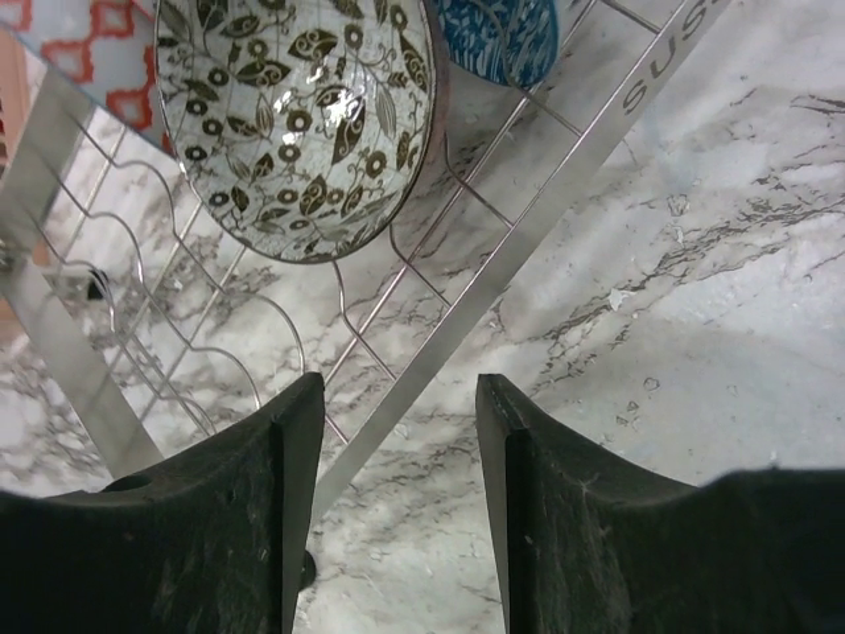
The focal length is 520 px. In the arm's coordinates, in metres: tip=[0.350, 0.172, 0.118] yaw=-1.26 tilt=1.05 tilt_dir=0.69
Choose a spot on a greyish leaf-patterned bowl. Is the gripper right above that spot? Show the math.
Greyish leaf-patterned bowl: at (306, 105)
Spot straight below the gripper: (525, 371)
Gap right in the picture: about -0.067 m
Gap up in the picture: about 0.112 m
Picture right, in the arm's axes = (cos(yaw), sin(yaw)) = (cos(-1.26), sin(-1.26)) = (0.306, -0.952)
Picture up, in the arm's axes = (-sin(yaw), cos(yaw)) = (0.952, 0.306)
Move = gap right * picture right + gap up * picture up = -0.067 * (0.306, -0.952) + 0.112 * (0.952, 0.306) = (0.086, 0.098) m
Goal = tip + move = (0.350, 0.172) + (0.086, 0.098) = (0.436, 0.270) m
Distance to move = sqrt(0.086^2 + 0.098^2) = 0.130 m
Lined up (within 0.02 m)? 0.130 >= 0.02, so no
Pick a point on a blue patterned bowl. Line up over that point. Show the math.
Blue patterned bowl: at (530, 23)
Spot straight below the gripper: (525, 371)
Gap right in the picture: about 0.026 m
Gap up in the picture: about 0.121 m
Picture right, in the arm's axes = (cos(yaw), sin(yaw)) = (cos(-1.26), sin(-1.26)) = (0.306, -0.952)
Picture up, in the arm's axes = (-sin(yaw), cos(yaw)) = (0.952, 0.306)
Move = gap right * picture right + gap up * picture up = 0.026 * (0.306, -0.952) + 0.121 * (0.952, 0.306) = (0.123, 0.012) m
Goal = tip + move = (0.350, 0.172) + (0.123, 0.012) = (0.473, 0.184) m
Distance to move = sqrt(0.123^2 + 0.012^2) = 0.124 m
Lined up before the move (within 0.02 m)? 0.124 >= 0.02, so no
